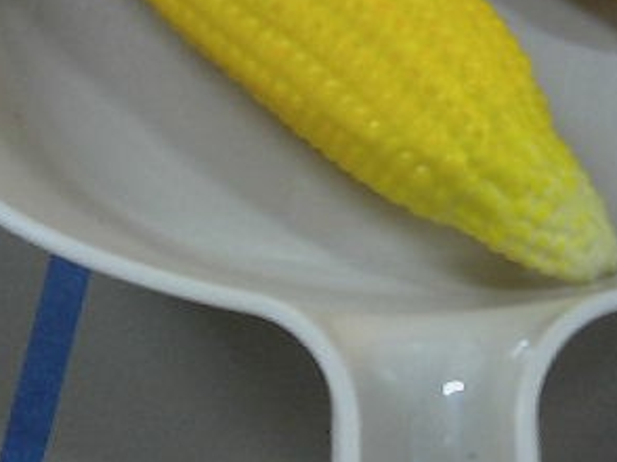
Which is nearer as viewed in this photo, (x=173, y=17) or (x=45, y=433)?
(x=173, y=17)

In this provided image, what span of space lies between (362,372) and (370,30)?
67 mm

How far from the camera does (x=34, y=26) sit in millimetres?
216

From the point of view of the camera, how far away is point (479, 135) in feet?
0.586

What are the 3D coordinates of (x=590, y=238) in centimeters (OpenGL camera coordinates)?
(5.3, -0.1, -18.1)

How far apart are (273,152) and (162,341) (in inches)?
1.98

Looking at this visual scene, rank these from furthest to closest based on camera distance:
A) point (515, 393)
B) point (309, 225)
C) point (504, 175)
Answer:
point (309, 225), point (504, 175), point (515, 393)

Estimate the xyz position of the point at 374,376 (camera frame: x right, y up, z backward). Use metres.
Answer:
(0.010, -0.022, -0.148)

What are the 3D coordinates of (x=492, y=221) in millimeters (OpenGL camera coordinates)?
(34, 2, -182)

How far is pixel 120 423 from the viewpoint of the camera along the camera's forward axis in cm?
22.0

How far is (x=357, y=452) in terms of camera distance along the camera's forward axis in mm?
142

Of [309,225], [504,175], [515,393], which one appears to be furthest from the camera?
[309,225]

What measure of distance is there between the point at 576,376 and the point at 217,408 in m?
0.079

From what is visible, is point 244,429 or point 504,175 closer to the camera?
point 504,175

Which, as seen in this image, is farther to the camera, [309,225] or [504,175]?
[309,225]

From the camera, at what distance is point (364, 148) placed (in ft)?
0.610

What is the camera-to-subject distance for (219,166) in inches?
8.26

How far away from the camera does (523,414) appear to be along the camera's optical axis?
14.3 centimetres

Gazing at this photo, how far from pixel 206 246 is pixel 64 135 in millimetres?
38

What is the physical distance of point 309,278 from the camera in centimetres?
20.2

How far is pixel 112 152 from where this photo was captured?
211 mm

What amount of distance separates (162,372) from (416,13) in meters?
0.097

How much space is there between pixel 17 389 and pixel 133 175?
0.058 metres
